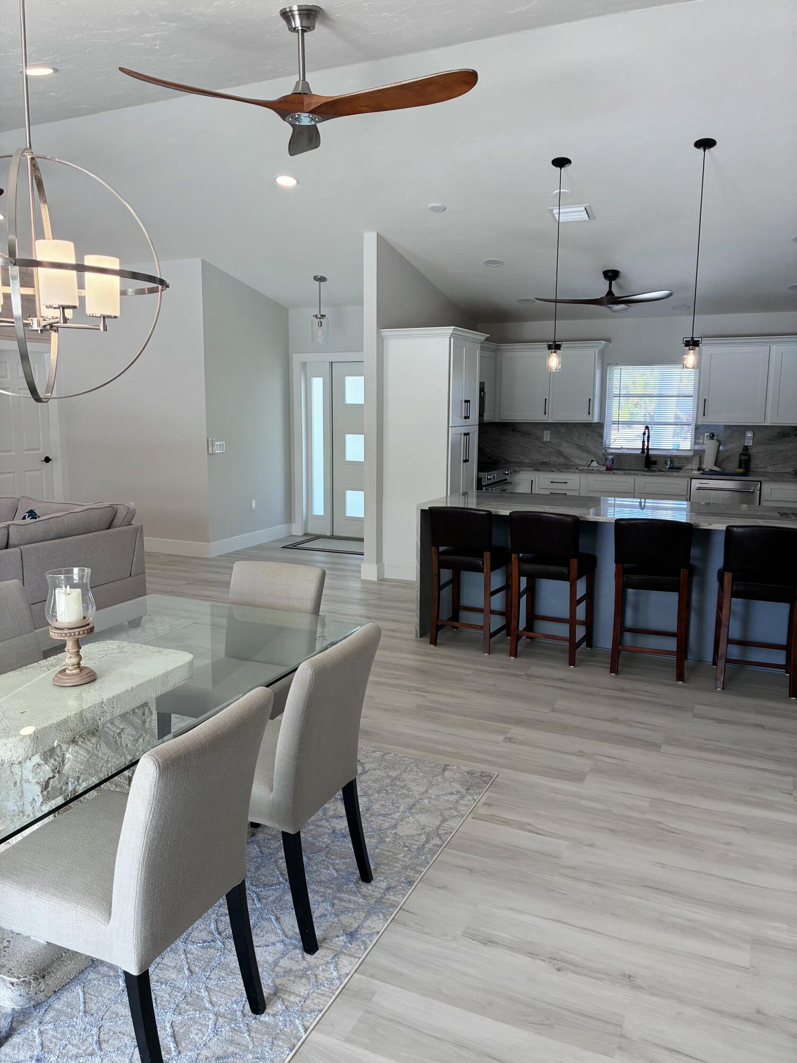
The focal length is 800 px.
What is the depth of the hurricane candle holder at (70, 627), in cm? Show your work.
Edges: (70, 567), (71, 686)
Physical span ≈ 35.1 cm
Span in pixels = sqrt((71 - 70)^2 + (686 - 567)^2) = 119 px
Distance from the camera = focal length * physical span / span in pixels = 800 * 35.1 / 119 = 236.0 cm
